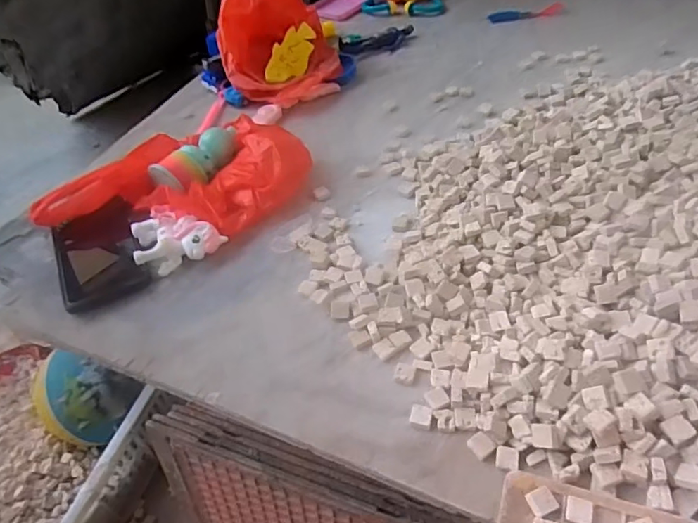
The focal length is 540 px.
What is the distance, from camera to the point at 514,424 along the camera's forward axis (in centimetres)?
38.0

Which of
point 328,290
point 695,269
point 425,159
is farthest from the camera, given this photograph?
point 425,159

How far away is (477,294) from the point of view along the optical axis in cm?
46.7

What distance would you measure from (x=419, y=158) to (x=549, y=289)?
0.229 m

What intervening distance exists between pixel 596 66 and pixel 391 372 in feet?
1.806

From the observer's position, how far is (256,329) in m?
0.487

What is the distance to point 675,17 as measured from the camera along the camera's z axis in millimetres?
818

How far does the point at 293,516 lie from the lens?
586 millimetres

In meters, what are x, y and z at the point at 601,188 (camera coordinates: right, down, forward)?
(0.238, -0.069, 0.511)

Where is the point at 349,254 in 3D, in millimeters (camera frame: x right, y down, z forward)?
(0, -7, 526)

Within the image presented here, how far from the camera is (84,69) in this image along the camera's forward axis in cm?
157.1

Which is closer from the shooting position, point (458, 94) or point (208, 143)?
point (208, 143)

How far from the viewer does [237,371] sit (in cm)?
45.9

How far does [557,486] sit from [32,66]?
1.519 meters

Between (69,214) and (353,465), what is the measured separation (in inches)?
16.15

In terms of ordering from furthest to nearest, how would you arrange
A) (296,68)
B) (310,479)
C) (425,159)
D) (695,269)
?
(296,68) > (425,159) > (310,479) > (695,269)

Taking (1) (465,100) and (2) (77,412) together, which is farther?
(2) (77,412)

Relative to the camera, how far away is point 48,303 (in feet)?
1.738

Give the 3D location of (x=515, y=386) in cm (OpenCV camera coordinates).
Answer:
(11.9, 9.0, 38.9)

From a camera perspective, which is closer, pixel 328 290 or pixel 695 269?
pixel 695 269

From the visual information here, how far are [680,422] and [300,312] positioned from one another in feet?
0.980

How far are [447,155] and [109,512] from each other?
743 millimetres

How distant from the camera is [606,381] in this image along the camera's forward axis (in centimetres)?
36.9
